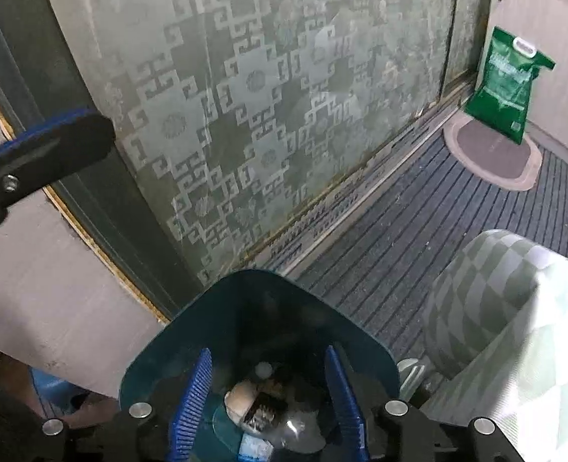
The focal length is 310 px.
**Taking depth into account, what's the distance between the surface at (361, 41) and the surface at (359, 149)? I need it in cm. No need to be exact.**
24 centimetres

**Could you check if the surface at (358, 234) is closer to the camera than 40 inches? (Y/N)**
Y

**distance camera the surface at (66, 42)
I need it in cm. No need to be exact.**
15 centimetres

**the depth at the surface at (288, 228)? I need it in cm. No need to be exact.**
55 centimetres

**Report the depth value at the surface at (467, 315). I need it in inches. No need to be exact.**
8 inches

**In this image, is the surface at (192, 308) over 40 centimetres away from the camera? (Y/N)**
N

